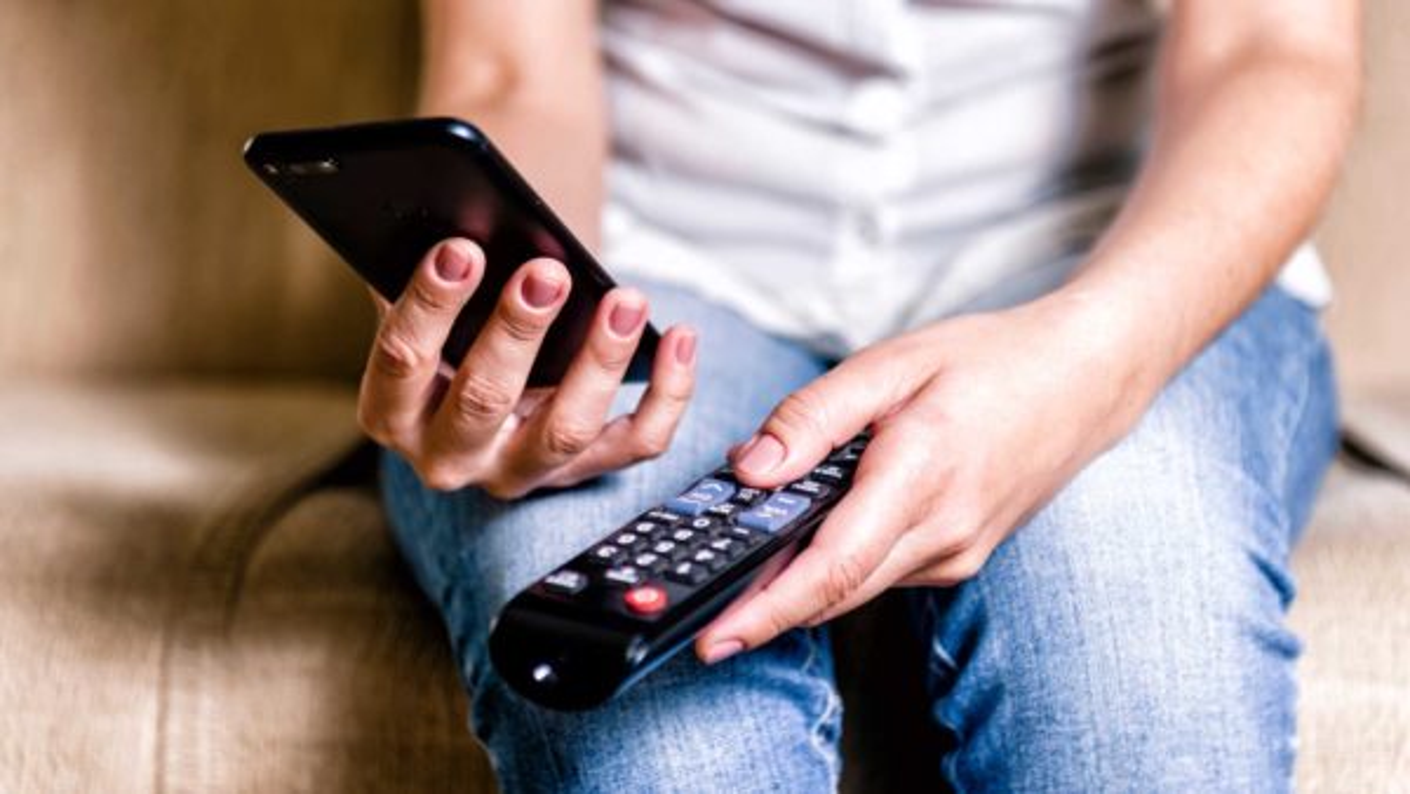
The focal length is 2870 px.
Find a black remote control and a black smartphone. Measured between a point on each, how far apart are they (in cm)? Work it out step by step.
Black remote control: at (654, 583), depth ≈ 78.4 cm
Black smartphone: at (433, 207), depth ≈ 86.2 cm
Difference across the image ≈ 12.7 cm
Depth difference = 86.2 - 78.4 = 7.8 cm
Distance = sqrt(difference across the image^2 + depth difference^2) = sqrt(12.7^2 + 7.8^2) = 14.9 cm
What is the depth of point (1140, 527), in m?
0.913
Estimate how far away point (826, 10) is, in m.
1.073
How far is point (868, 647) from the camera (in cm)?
103.9
